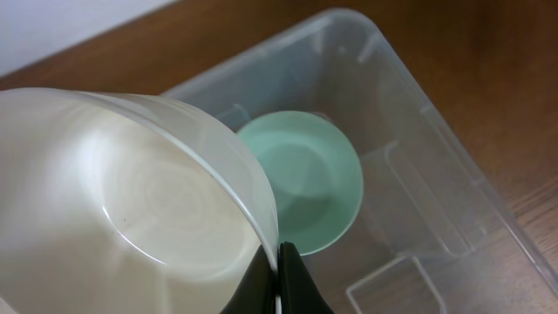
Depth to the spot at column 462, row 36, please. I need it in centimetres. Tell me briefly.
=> The distance between the lens and the spot at column 462, row 36 is 33.3 centimetres.
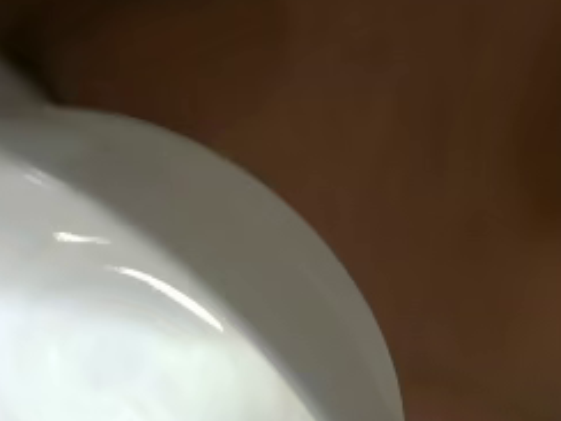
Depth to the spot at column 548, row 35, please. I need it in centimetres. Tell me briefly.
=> The distance between the lens and the spot at column 548, row 35 is 27.2 centimetres.
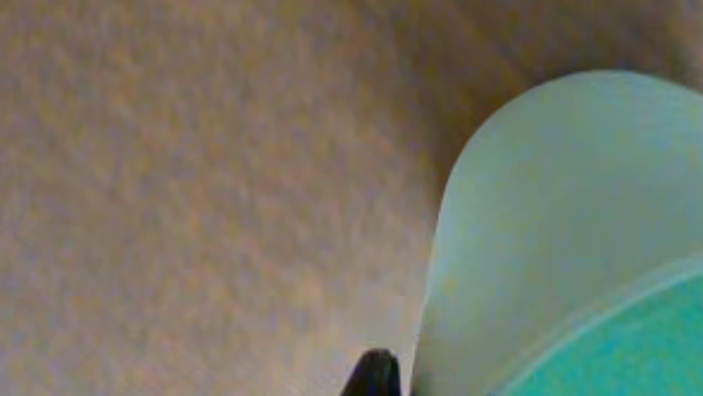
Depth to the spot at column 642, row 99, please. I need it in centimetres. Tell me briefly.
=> The distance between the lens and the spot at column 642, row 99 is 13.2 centimetres.
